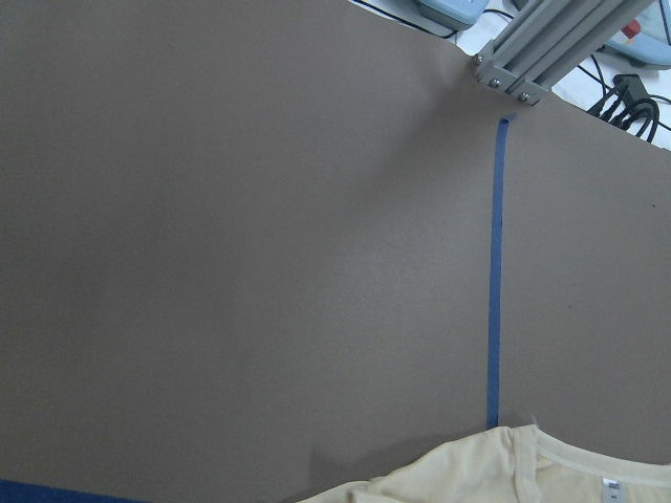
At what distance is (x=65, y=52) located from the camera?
0.312 metres

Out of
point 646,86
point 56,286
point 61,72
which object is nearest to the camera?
point 56,286

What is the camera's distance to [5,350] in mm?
247

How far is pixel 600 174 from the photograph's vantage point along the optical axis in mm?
466

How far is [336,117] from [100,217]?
183mm

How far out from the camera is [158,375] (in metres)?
0.269

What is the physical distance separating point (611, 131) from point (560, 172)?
4.07 inches

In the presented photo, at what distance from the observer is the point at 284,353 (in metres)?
0.298

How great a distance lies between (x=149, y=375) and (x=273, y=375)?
0.069 metres

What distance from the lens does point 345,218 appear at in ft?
1.136

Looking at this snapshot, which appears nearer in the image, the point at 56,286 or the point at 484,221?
the point at 56,286

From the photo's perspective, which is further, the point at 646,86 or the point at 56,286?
the point at 646,86

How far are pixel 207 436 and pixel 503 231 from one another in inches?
10.70

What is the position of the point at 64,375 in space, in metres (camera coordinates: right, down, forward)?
(-0.141, 0.063, 0.253)

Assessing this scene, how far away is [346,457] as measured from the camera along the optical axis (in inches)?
11.41

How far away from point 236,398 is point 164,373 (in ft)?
0.140

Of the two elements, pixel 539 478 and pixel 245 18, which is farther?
pixel 245 18

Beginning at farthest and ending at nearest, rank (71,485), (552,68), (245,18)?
(552,68) → (245,18) → (71,485)

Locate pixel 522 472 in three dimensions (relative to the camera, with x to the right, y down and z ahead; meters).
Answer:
(0.125, 0.146, 0.326)

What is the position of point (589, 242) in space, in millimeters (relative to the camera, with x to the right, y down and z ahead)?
(223, -10, 429)

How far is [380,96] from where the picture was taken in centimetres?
39.7

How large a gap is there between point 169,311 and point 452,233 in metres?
0.215

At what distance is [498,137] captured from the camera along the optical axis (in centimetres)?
43.2
